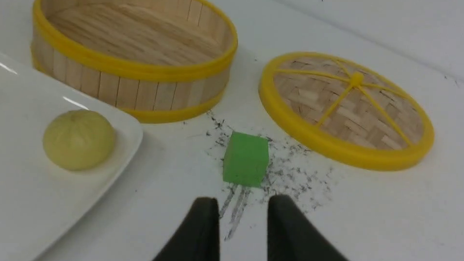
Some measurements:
If I tell a helper to swap the green cube at (246, 156) with the lid, in which direction would they carry the green cube at (246, 156) across the image, right or left?
[a] right
[b] left
=> [a] right
Sorting the green cube at (246, 156) and the lid by pixel x in descending order, which comes first, the green cube at (246, 156) or the lid?
[a] the green cube
[b] the lid
=> [b] the lid
Trimming one side off the image so that the part of the steamer basket at (134, 42) is cut out, which side goes, the left or right?
[a] right
[b] left
=> [b] left
To slide the steamer basket at (134, 42) away from the centre of the photo, which side of it should I push, left or right?
[a] right
[b] left
=> [a] right
